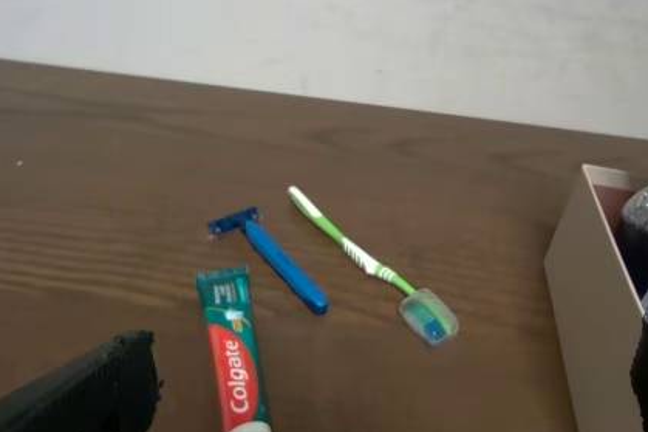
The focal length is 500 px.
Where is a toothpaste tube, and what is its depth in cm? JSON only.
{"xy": [221, 285], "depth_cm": 31.9}
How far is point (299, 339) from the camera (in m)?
0.30
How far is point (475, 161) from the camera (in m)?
0.54
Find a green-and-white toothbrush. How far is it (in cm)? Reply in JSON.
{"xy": [424, 312], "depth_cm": 32.0}
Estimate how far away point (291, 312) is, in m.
0.32
